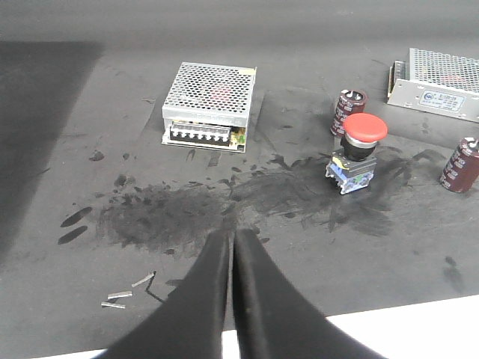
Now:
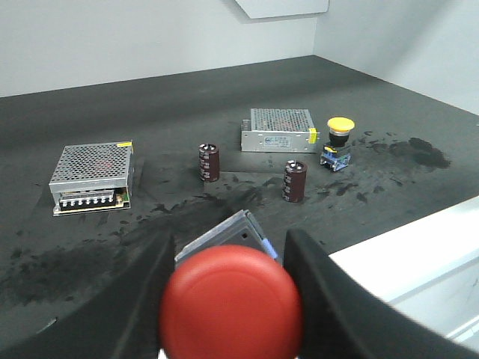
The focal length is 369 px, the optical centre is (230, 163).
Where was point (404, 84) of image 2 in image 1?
out of view
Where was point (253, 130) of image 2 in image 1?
[412, 80]
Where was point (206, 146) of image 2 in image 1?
[350, 94]
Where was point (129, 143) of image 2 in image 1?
[253, 72]
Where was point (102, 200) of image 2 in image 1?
[216, 138]
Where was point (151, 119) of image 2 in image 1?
[277, 41]
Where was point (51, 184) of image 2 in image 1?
[164, 108]
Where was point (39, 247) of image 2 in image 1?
[144, 179]
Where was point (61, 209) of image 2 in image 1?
[171, 138]
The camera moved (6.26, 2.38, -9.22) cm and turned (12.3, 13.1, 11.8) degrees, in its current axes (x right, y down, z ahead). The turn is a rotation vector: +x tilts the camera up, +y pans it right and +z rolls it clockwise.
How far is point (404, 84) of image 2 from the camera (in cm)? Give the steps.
Match in image 1: out of view, so can't triangulate
Depth ≈ 91.8 cm
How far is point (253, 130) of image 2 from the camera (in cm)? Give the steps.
Match in image 1: (412, 80)
Lens distortion: small
Without the rotation = (412, 80) rotated by (-12.3, -13.1, -11.8) degrees = (302, 140)
Shift in x = 302 - 253 = 49 px
Pixels from centre = 302 - 230 = 72 px
Depth = (focal length × move right - pixels from centre × move ahead) / shift = (369 × 6.26 - 72 × (-9.22)) / 49 = (2309.94 - (-663.84)) / 49 = 2973.78 / 49 = 60.7 cm
